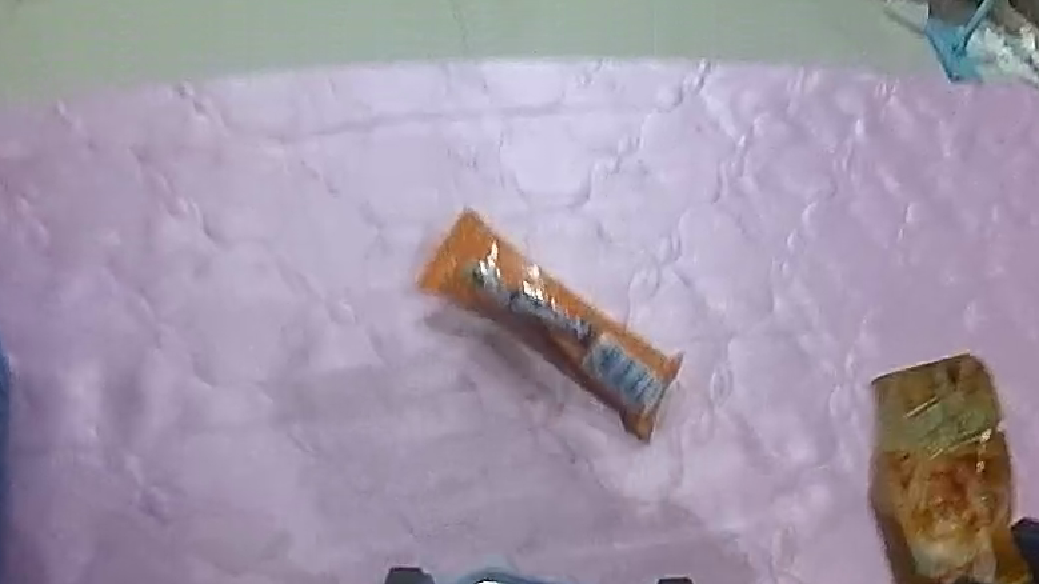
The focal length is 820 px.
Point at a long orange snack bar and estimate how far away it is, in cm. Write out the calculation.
Pixel: (480, 271)
Edges: (440, 245), (662, 398)
Span in the image = √((662 − 440)² + (398 − 245)²) = 270 px
Real span ≈ 10.7 cm
Depth = focal length × real span / span in the image = 820 × 10.7 / 270 = 32.5 cm
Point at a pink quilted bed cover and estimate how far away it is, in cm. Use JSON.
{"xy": [243, 420], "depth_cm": 29.0}
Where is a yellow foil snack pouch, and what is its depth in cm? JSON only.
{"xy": [939, 470], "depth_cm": 18.4}
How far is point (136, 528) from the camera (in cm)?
25.6
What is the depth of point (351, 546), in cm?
27.1
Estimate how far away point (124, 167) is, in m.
0.349
